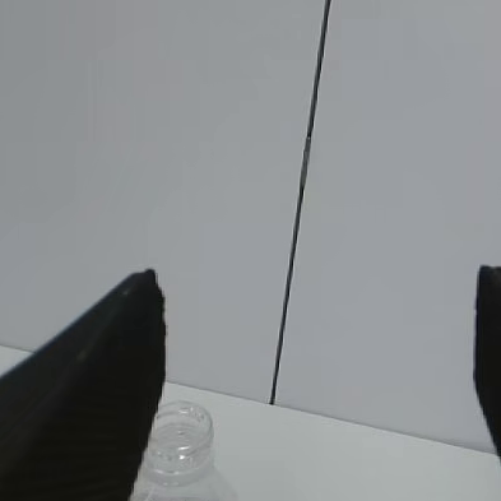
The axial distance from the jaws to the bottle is ninety-five millimetres.
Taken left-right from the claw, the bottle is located fifty-nine millimetres to the left.
